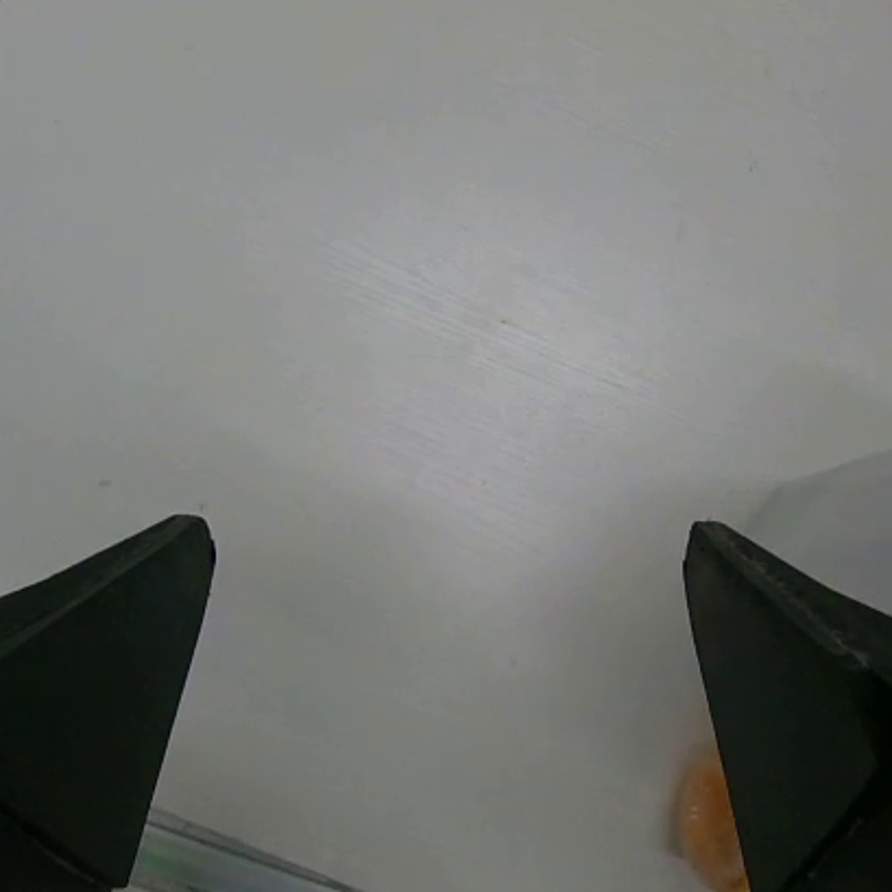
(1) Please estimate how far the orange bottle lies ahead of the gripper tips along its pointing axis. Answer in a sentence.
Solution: Ignoring sideways offset, the orange bottle is ahead of the fingertips along the approach axis by 42 millimetres.
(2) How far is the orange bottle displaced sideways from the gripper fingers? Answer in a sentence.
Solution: Lining my fingers up with the orange bottle takes a sideways move of 121 millimetres to the right.
